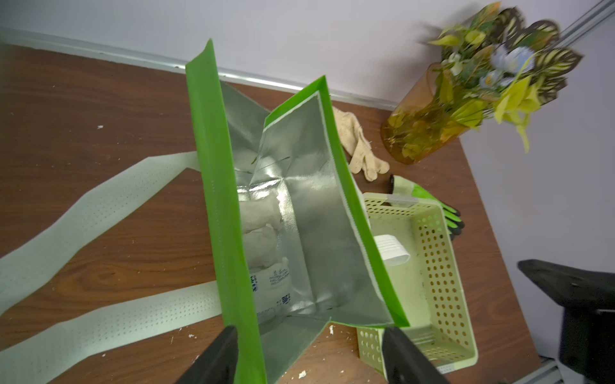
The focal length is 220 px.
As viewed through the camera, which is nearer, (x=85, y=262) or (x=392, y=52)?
(x=85, y=262)

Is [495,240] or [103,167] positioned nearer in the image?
[103,167]

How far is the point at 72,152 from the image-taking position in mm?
346

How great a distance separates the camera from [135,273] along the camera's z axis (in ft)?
1.06

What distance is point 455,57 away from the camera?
0.45 m

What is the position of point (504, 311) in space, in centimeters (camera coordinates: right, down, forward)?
(52.2, 25.9, 56.8)

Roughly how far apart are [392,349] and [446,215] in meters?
0.56

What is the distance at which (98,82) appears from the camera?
0.39m

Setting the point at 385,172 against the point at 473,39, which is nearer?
the point at 473,39

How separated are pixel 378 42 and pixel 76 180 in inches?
24.75

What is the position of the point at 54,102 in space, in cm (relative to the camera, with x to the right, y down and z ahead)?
(-42.2, -16.4, 35.9)

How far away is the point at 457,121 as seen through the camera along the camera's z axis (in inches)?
18.02

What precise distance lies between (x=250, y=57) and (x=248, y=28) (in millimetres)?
57

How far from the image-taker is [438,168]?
2.151 feet

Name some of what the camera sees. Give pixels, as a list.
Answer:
- ice pack (266,245)
- bag (213,173)

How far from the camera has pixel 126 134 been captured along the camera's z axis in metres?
0.38

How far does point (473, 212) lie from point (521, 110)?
34.4 cm

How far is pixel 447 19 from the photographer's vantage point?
0.47 metres
